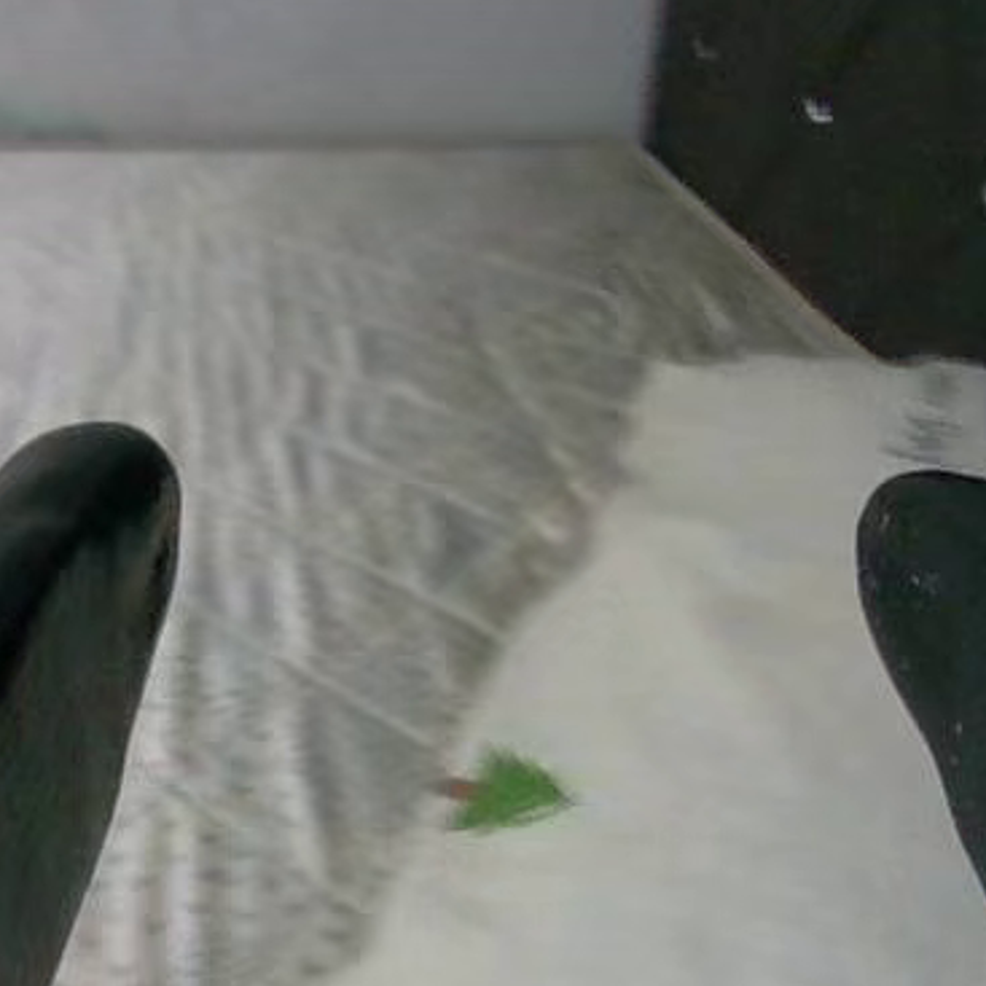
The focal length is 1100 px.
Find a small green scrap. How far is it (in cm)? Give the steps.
Location: (506, 793)
Opposite edges: (451, 797), (557, 780)
Span in pixels = √((557 − 451)² + (797 − 780)²) = 107 px
True span ≈ 4.0 cm
Depth = focal length × true span ÷ span in pixels = 1100 × 4.0 ÷ 107 = 41.1 cm
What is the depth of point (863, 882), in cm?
32.4
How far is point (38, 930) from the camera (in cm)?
7.6
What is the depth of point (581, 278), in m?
1.057
